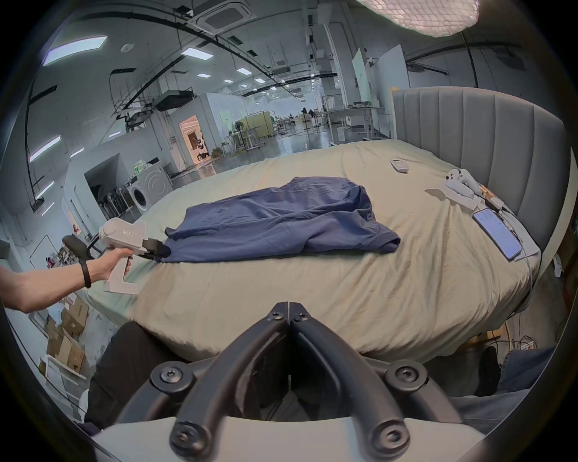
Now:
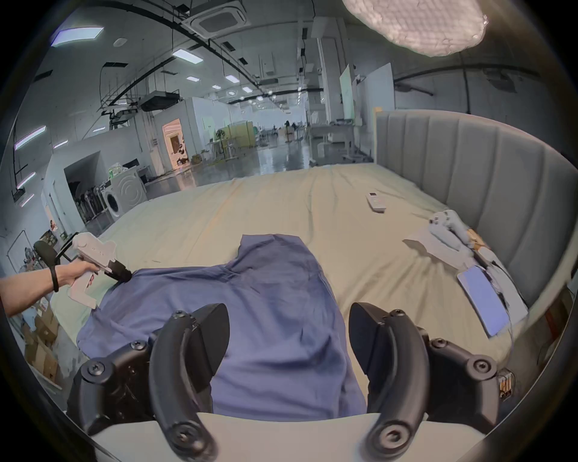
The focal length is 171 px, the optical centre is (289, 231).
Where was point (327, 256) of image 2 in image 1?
hidden
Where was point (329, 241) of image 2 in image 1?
hidden
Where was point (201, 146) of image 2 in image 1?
[221, 140]
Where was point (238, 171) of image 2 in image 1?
[261, 159]
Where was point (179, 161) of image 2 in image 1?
[199, 155]
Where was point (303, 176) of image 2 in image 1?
[333, 151]
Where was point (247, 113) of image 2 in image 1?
[262, 104]
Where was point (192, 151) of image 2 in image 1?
[212, 145]
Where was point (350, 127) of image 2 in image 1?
[368, 110]
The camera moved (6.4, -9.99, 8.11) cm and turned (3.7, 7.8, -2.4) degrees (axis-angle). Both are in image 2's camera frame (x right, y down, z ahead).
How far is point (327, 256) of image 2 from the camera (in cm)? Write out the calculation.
Match in image 1: hidden, so can't triangulate
Estimated depth ≈ 37.0 cm
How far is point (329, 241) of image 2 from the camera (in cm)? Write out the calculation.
Match in image 1: hidden, so can't triangulate
Estimated depth ≈ 40.9 cm
